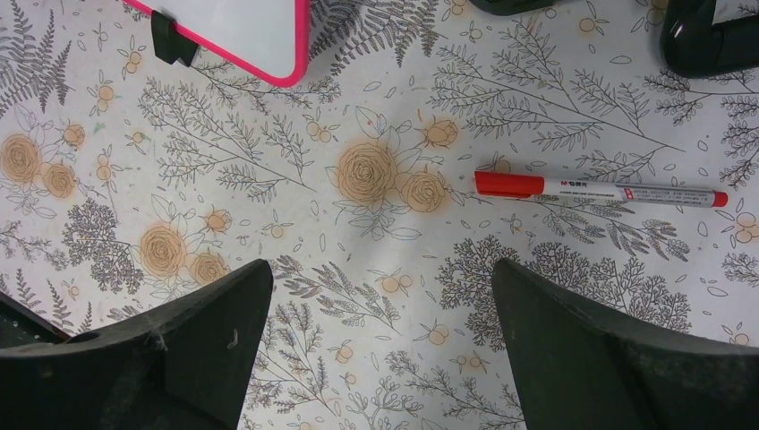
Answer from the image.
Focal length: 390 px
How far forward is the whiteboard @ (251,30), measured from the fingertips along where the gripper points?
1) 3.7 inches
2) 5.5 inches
2)
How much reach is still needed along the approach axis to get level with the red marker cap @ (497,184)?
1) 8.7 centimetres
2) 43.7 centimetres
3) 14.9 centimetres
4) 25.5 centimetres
1)
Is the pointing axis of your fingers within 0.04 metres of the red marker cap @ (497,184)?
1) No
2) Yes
1)
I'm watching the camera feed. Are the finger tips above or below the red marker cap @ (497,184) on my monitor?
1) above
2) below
2)
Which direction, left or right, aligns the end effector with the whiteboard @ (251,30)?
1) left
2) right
1)
